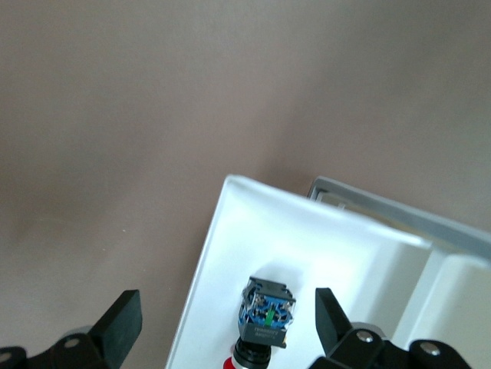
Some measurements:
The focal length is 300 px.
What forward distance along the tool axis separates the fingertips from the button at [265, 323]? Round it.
5 cm from the fingertips.
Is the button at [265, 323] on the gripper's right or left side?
Confirmed: right.
